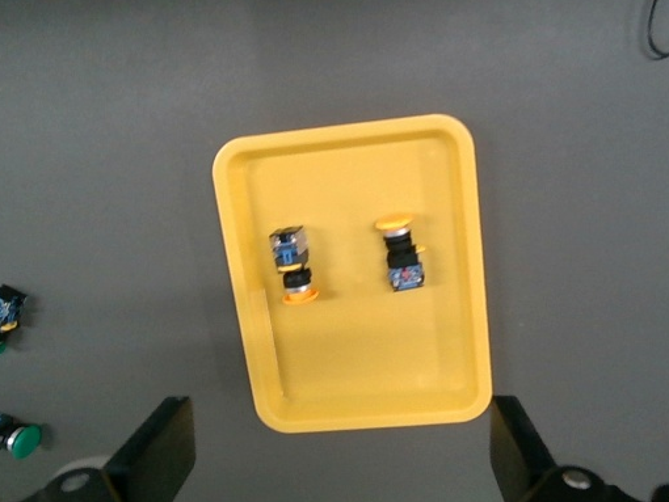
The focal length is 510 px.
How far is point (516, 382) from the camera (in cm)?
57.5
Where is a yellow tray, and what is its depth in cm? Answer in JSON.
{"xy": [366, 357], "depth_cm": 58.5}
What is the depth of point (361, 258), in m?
0.558
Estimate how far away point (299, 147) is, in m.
0.522
